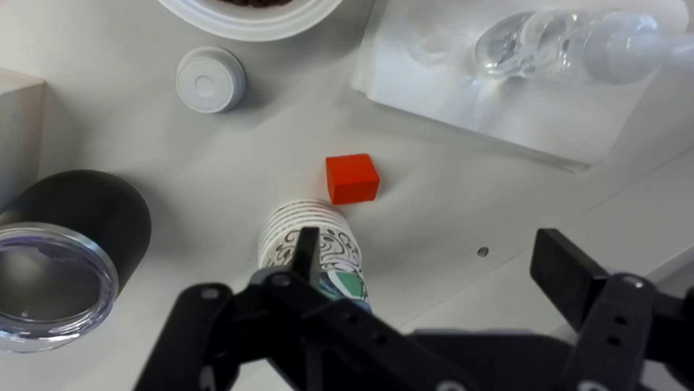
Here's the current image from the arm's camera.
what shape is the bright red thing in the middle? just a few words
a small cube
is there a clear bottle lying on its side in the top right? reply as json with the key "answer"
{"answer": "yes"}
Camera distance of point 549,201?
44.3 cm
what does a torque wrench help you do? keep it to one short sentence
it helps you tighten a bolt or nut to a set torque.
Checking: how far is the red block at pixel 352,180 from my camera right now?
33.9 cm
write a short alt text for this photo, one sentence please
a gripper reaches over a pale table with a stack of patterned paper cups and a few other items.
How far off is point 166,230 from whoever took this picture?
35.2 cm
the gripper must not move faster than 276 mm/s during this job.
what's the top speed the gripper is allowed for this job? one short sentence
the gripper can go no faster than 276 mm/s.
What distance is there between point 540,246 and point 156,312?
35.7 cm
